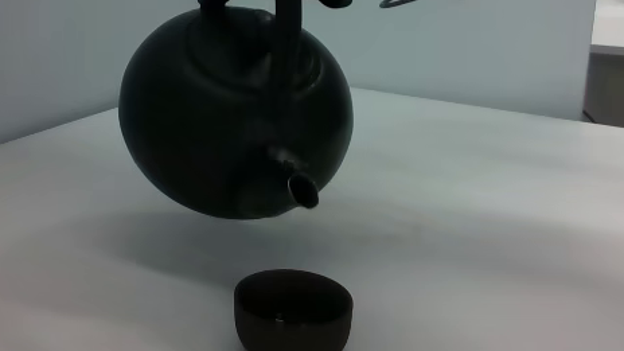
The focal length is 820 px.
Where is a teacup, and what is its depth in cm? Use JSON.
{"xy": [295, 318], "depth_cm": 37.2}
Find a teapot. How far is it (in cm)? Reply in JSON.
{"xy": [236, 120], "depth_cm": 38.4}
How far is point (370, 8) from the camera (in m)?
0.901
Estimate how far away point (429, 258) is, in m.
0.469
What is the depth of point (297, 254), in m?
0.469
